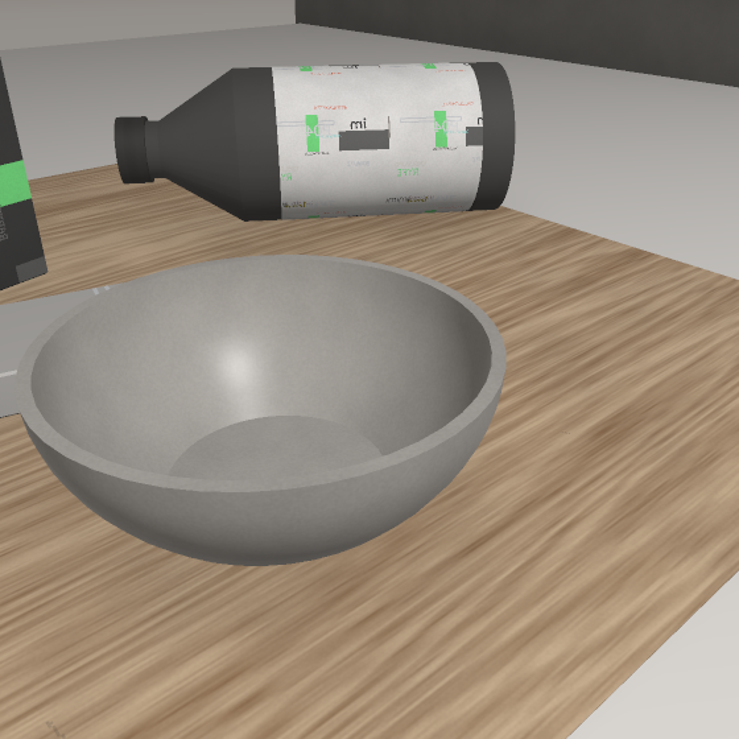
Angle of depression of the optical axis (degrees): 30
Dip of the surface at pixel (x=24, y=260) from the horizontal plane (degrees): 90
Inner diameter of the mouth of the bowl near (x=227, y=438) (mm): 103
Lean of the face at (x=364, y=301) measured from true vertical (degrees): 16
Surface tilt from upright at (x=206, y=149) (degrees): 10
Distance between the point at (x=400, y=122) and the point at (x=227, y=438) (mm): 190
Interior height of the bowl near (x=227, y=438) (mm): 39
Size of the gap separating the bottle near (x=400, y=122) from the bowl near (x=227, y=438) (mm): 128
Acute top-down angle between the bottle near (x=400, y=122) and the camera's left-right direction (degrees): 8
